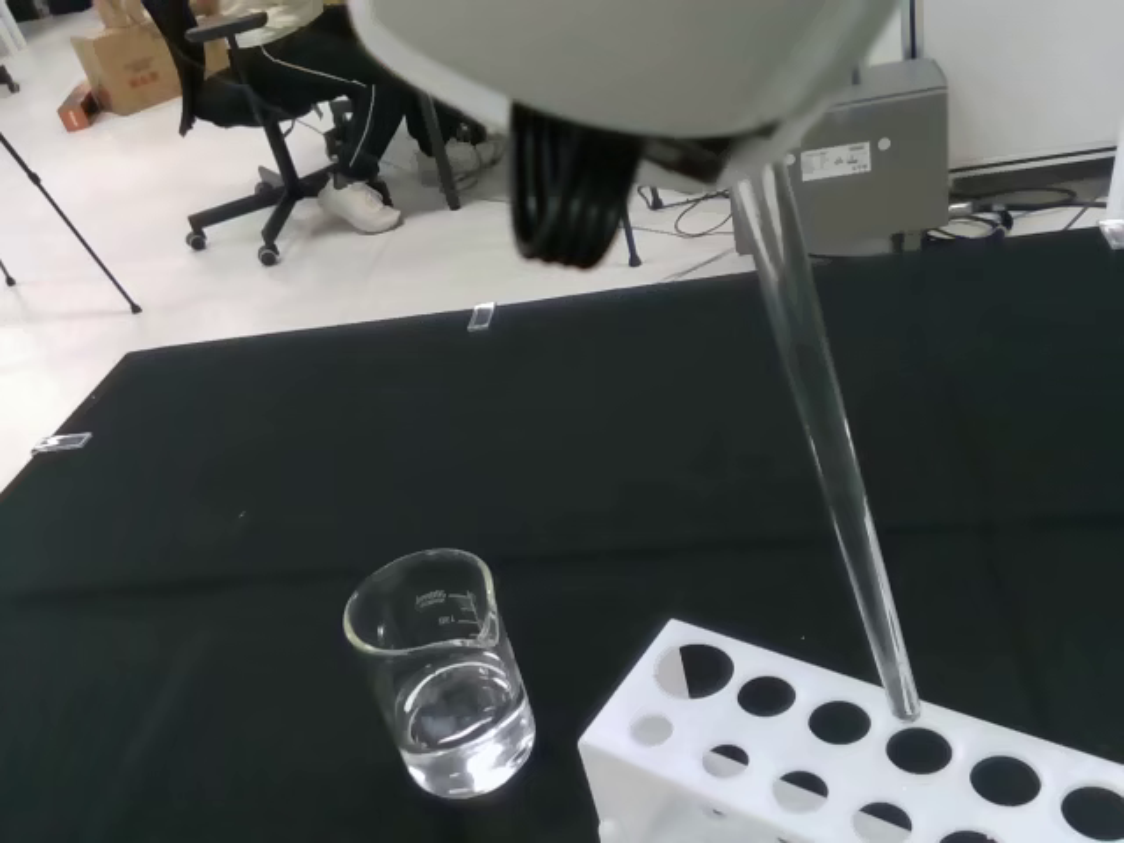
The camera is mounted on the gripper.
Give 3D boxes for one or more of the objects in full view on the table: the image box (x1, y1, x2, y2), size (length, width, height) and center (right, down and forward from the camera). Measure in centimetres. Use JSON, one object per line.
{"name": "glass beaker", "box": [344, 550, 536, 799], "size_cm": [6.8, 6.5, 9.8], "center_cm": [-5.4, 11.9, 50.0]}

